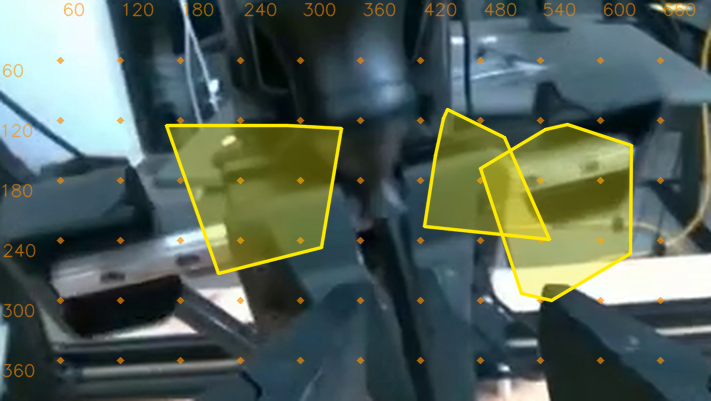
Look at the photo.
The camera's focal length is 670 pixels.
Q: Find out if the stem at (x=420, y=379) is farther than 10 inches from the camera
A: No.
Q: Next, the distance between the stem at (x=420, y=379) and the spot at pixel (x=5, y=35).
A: 137.4 inches.
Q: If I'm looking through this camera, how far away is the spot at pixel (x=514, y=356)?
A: 23.2 inches.
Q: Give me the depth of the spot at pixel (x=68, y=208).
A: 6.4 inches.
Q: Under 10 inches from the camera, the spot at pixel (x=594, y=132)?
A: Yes.
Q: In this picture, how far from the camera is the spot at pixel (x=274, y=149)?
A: 7.0 inches.
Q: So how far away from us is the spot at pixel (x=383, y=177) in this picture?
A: 6.6 inches.
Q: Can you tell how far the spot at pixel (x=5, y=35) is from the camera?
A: 123.6 inches.
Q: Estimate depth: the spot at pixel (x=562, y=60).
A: 40.6 inches.
